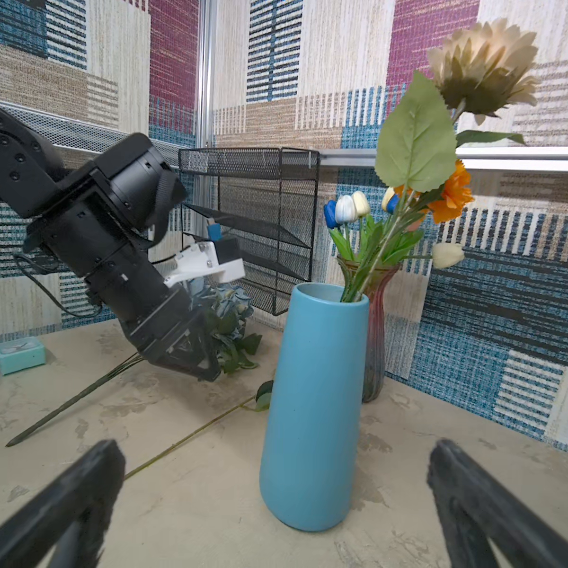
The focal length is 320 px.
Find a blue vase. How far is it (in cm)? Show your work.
Position in the image: (316, 399)
Edge pixels: (270, 401), (359, 412)
Apparent size = √((359 − 270)² + (412 − 401)²) = 90 px
Actual size ≈ 8.4 cm
Distance from the camera = focal length × actual size / apparent size = 320 × 8.4 / 90 = 29.9 cm
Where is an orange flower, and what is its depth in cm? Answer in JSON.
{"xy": [446, 209], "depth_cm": 32.3}
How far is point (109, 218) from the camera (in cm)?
28.9
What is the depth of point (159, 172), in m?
0.286
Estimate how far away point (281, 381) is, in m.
0.302
